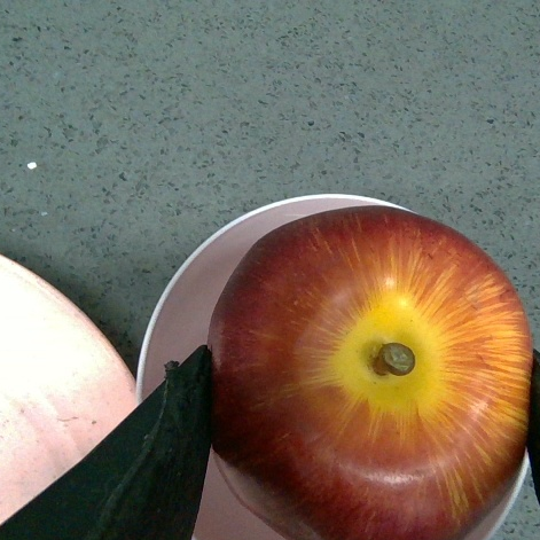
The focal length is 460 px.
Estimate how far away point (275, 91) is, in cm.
22.3
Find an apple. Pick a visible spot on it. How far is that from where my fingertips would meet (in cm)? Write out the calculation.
Where the fingertips would meet: pixel (366, 365), depth ≈ 10.2 cm
Apple: pixel (370, 341), depth ≈ 8.5 cm
Forward = object depth - fingertip depth = 8.5 - 10.2 = -1.7 cm
Right of the fingertips ≈ -0.1 cm
Down from the fingertips ≈ -0.8 cm
Straight-line distance = sqrt(forward^2 + right^2 + down^2) = sqrt((-1.7)^2 + (-0.1)^2 + (-0.8)^2) = 1.9 cm
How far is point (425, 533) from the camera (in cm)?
7.8
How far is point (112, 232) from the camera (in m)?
0.185
